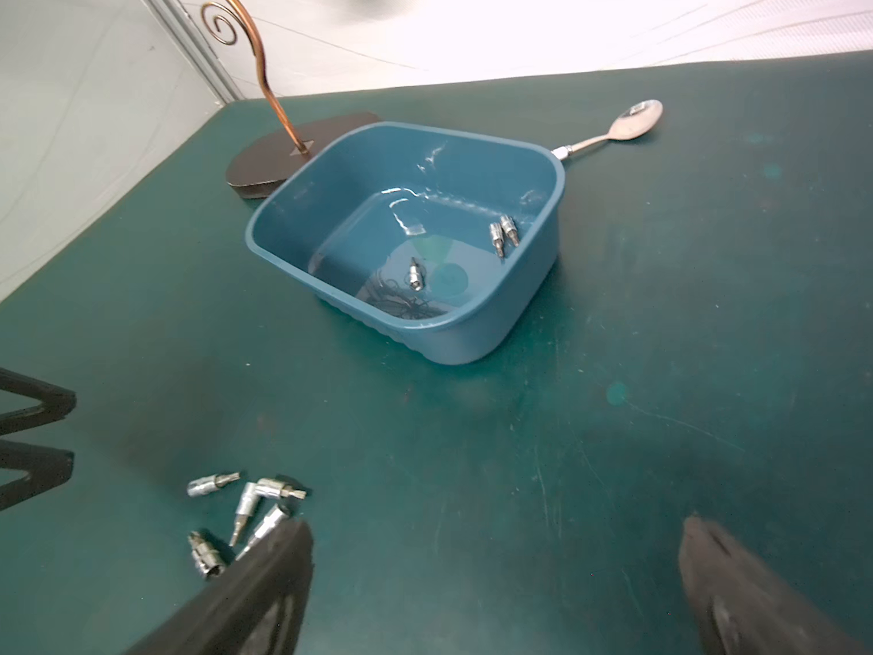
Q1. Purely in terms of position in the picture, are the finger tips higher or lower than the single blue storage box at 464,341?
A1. The finger tips are lower in the picture.

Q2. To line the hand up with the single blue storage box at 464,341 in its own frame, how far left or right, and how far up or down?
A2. Aligning the claw with the single blue storage box at 464,341 in the gripper's frame takes 14 mm to the left and 27 mm down.

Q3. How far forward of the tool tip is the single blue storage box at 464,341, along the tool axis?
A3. Counting only the direction the gripper points, the single blue storage box at 464,341 is ahead of the jaw tips by 150 mm.

